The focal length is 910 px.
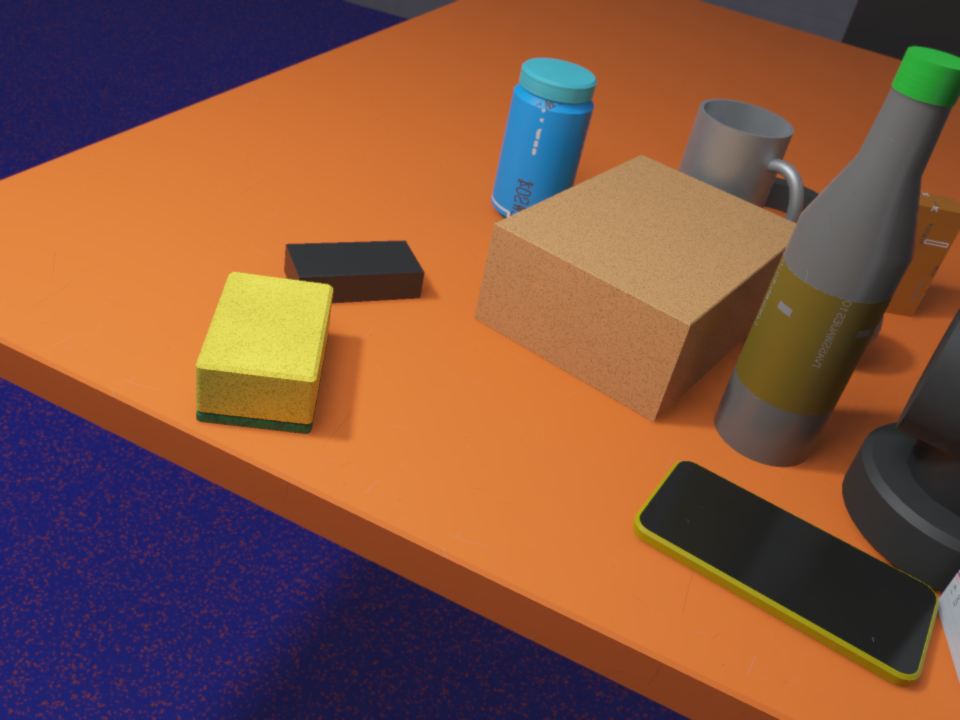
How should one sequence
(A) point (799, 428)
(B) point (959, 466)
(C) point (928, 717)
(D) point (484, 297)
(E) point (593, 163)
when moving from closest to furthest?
(C) point (928, 717) → (B) point (959, 466) → (A) point (799, 428) → (D) point (484, 297) → (E) point (593, 163)

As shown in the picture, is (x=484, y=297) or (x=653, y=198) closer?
(x=484, y=297)

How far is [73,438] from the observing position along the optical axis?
5.193ft

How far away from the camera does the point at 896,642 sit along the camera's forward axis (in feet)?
1.406

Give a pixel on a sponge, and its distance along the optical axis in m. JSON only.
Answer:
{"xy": [264, 354], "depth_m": 0.469}

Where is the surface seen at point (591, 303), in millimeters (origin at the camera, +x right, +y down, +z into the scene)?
(66, -33, 538)

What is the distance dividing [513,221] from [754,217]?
0.607 feet

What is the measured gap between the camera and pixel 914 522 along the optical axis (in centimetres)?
46.4

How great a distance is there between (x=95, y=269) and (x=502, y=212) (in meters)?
0.302

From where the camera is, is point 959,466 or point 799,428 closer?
point 959,466

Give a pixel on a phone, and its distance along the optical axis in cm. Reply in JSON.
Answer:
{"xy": [792, 570], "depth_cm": 45.4}

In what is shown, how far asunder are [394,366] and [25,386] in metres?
0.206

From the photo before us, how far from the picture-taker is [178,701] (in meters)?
1.230

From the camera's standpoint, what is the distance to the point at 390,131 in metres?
0.822

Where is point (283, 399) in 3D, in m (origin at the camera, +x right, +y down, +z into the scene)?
(-0.100, 0.020, 0.467)

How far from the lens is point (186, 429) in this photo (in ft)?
1.543

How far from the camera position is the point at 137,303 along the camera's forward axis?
1.797 feet

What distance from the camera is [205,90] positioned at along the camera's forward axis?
9.483ft

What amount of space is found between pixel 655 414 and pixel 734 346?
11.9 centimetres
